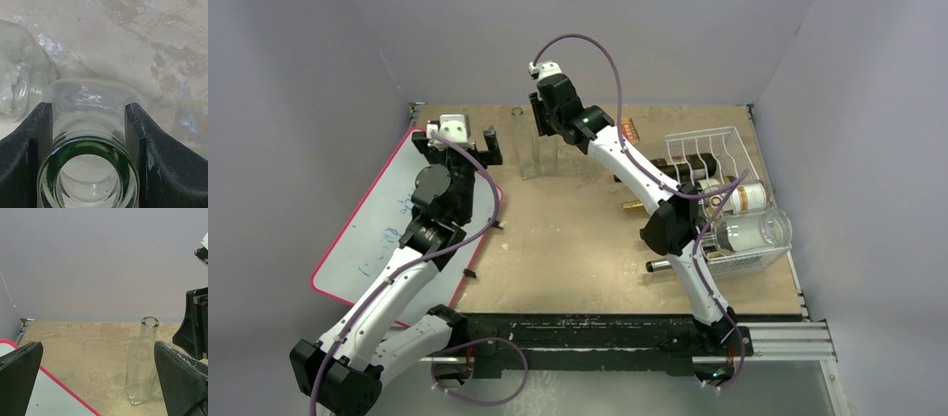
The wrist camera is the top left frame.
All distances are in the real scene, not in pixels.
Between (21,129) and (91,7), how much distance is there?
0.281m

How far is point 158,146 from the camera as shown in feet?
0.321

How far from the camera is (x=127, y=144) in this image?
122 mm

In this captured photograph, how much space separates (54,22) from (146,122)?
0.899ft

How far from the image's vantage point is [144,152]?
0.319 feet

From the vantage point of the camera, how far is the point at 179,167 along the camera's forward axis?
8.3cm

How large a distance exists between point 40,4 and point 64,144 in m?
0.288

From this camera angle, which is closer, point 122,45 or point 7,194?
point 7,194

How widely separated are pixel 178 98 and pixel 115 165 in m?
0.260

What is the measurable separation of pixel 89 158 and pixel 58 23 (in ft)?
0.911

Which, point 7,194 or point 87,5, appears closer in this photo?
point 7,194

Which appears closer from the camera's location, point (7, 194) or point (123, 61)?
point (7, 194)

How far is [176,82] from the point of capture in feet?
1.199

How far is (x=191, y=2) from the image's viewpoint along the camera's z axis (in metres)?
0.370

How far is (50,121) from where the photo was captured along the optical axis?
0.408 ft

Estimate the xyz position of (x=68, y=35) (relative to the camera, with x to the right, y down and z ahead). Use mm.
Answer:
(-38, -71, 369)

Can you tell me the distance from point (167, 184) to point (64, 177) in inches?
2.08

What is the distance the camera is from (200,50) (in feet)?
1.204

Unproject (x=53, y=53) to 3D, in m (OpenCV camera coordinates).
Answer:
(-0.053, -0.053, 0.368)

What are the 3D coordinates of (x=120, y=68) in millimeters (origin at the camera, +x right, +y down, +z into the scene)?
(17, -37, 367)

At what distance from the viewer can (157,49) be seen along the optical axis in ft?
1.206
